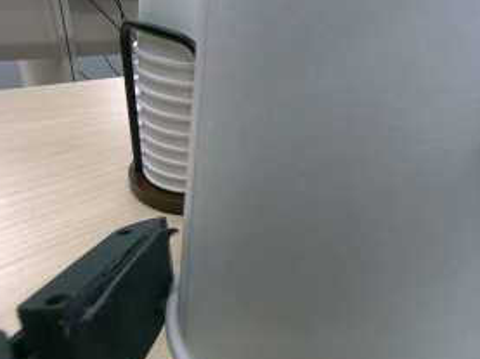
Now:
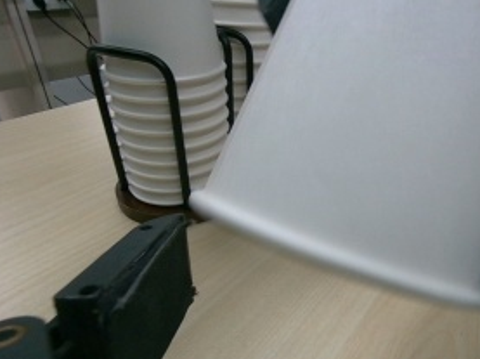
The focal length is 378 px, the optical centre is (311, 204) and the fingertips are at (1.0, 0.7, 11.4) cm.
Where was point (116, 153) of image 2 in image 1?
[136, 132]
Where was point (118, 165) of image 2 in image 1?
[136, 145]
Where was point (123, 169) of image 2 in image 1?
[140, 149]
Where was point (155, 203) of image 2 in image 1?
[166, 188]
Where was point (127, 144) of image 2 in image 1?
[147, 125]
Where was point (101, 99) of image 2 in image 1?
[128, 76]
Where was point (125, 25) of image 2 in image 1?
[164, 2]
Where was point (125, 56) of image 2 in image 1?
[159, 35]
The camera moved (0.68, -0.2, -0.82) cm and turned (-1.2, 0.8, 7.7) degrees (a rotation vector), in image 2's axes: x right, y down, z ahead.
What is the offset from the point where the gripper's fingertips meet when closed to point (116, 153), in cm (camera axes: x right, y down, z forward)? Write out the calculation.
In image 1: (136, 132)
Lens distortion: small
With the camera's turn undone = (136, 132) rotated by (1.2, -0.8, -7.7) degrees = (120, 148)
Parallax in y = 148 − 153 = -5 px, too small to triangulate
Estimated depth ≈ 28.6 cm
Right of the camera ≈ -14.9 cm
Down from the camera ≈ -3.9 cm
Offset = (right, down, depth) − fingertips = (-14.9, -3.9, 28.6) − (1.0, 0.7, 11.4) = (-15.9, -4.6, 17.2) cm
Would the fingertips close on that exact spot? no
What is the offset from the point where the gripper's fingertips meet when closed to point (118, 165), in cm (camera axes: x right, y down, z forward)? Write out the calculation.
In image 1: (136, 145)
Lens distortion: small
With the camera's turn undone = (136, 145) rotated by (1.2, -0.8, -7.7) degrees = (122, 161)
Parallax in x = 122 − 118 = 4 px, too small to triangulate
Estimated depth ≈ 29.1 cm
Right of the camera = (x − centre x) × depth / focal length = (118 − 311) × 29.1 / 378 = -14.9 cm
Down from the camera = (y − centre y) × depth / focal length = (165 − 204) × 29.1 / 378 = -3.0 cm
Offset = (right, down, depth) − fingertips = (-14.9, -3.0, 29.1) − (1.0, 0.7, 11.4) = (-15.9, -3.7, 17.7) cm
Would the fingertips close on that exact spot? no
